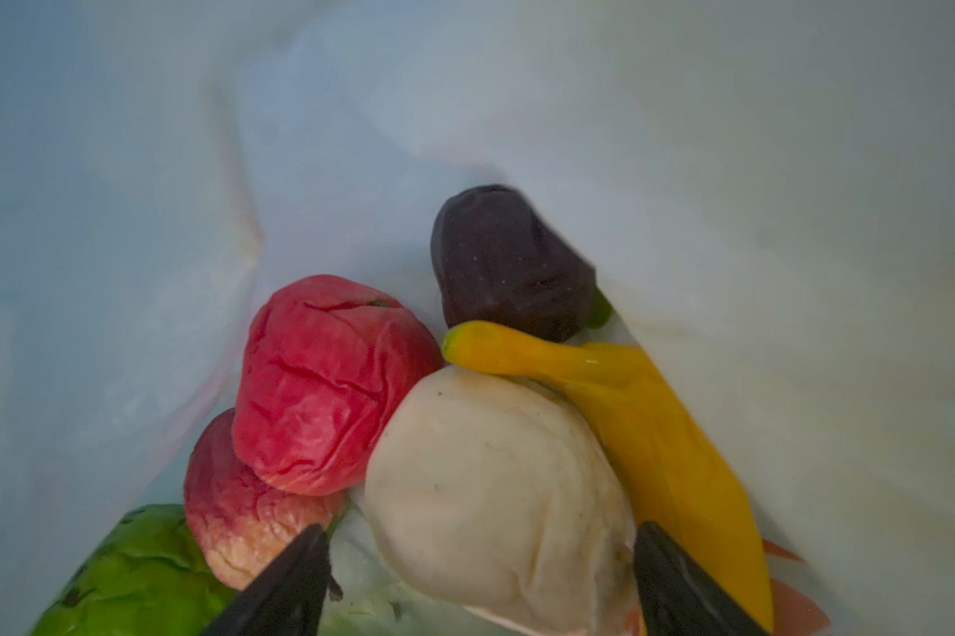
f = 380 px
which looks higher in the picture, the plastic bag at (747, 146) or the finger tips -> In the picture, the plastic bag at (747, 146) appears higher than the finger tips.
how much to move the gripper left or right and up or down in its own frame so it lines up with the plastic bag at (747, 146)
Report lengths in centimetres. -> The gripper should go 10.4cm to the right and 8.2cm up.
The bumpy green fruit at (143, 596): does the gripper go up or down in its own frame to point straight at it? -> Go down.
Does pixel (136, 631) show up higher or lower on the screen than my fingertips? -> In the picture, pixel (136, 631) appears lower than the fingertips.
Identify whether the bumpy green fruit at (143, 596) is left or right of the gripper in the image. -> Should be left.
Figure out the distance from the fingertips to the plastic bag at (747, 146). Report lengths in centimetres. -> Estimated at 16.4cm.
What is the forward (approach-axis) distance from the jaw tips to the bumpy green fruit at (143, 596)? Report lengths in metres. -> It's 0.018m.
